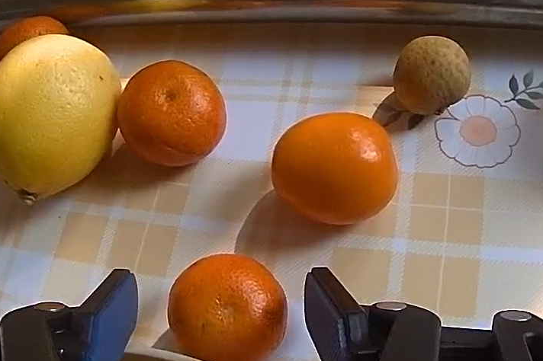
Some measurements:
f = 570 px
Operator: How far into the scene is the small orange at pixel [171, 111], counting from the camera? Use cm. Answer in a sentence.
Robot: The camera is separated from the small orange at pixel [171, 111] by 19.4 cm.
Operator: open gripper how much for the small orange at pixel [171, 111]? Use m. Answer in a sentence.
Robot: A gripper closing on the small orange at pixel [171, 111] needs an opening of about 0.038 m.
